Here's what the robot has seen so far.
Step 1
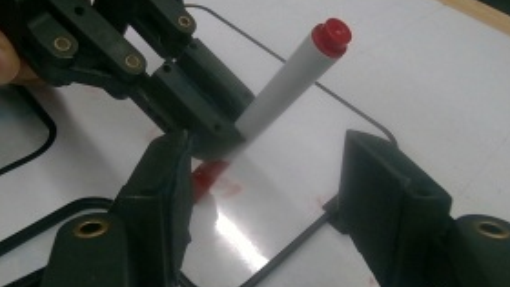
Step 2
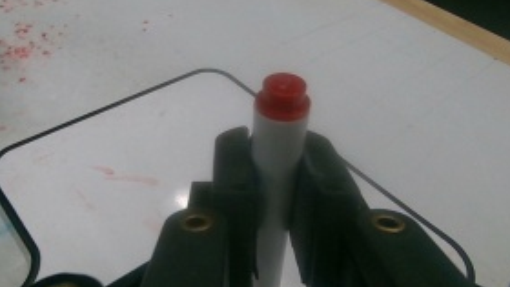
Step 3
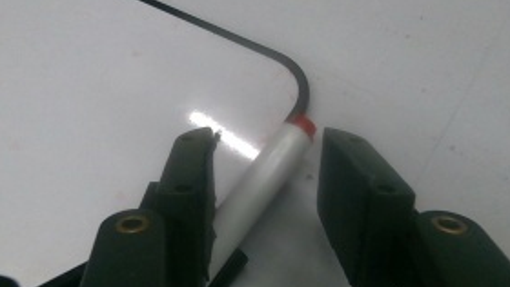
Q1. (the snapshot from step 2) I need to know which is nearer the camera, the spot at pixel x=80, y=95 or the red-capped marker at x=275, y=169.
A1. the red-capped marker at x=275, y=169

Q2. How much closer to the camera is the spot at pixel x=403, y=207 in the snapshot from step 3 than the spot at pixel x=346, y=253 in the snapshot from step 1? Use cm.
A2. 11.8 cm

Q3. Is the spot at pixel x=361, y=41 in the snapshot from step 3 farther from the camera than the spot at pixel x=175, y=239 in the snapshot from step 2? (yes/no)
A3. yes

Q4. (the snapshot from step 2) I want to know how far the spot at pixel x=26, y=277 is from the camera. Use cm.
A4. about 16.0 cm

